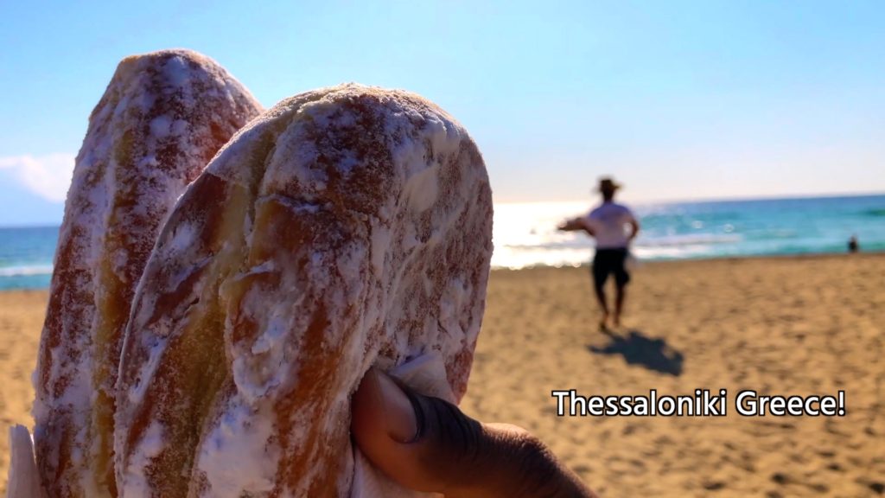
Q1. How much is the width of the powdered donut at (299, 293)?
A1. Roughly 8.6 cm.

